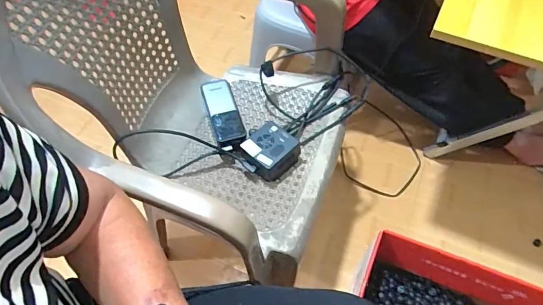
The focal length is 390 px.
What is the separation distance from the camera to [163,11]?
0.64 meters

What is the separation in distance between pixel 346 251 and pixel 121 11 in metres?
0.69

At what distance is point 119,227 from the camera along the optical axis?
1.139ft

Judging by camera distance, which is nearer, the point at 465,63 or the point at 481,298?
the point at 481,298

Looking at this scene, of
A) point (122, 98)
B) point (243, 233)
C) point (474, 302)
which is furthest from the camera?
point (474, 302)

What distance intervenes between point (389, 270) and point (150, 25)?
25.60 inches

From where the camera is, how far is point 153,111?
719mm

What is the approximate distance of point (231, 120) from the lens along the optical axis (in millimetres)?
671

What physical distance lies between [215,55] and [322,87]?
61.1cm

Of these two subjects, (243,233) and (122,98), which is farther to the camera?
(122,98)

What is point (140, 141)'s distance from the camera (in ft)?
2.26

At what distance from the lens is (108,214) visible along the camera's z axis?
350 millimetres

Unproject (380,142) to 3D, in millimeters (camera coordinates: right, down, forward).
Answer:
(302, -28, 1067)

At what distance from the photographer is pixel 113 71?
58.4cm

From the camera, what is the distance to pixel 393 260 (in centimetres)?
75.7

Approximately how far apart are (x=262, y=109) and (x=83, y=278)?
48.1cm

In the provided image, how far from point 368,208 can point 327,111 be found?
35.4 cm

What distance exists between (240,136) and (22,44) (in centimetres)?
34.0

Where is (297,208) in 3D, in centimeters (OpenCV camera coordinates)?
(4.2, 9.0, 61.9)

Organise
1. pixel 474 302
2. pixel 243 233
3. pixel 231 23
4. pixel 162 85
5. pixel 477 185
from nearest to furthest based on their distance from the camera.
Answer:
pixel 243 233 → pixel 162 85 → pixel 474 302 → pixel 477 185 → pixel 231 23

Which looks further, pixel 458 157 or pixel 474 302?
pixel 458 157

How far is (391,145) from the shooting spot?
105.9 cm

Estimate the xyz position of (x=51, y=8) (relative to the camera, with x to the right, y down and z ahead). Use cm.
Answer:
(-27.3, -17.9, 47.8)
